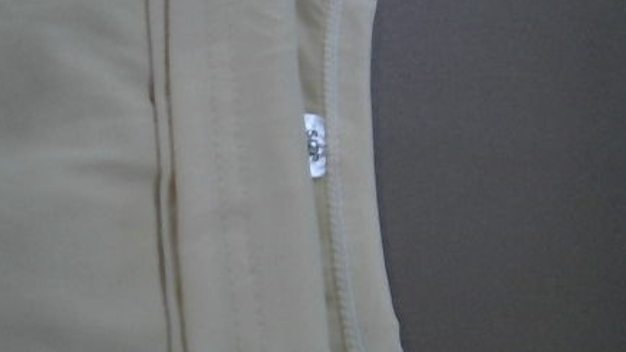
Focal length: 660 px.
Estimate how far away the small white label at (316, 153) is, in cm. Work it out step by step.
Actual span ~ 2.0 cm
Endpoints: (314, 115), (318, 178)
Span in pixels = sqrt((318 - 314)**2 + (178 - 115)**2) = 63 px
Depth = focal length * actual span / span in pixels = 660 * 2.0 / 63 = 21.0 cm
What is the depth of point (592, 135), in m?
0.23
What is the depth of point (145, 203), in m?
0.18
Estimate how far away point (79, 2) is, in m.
0.20
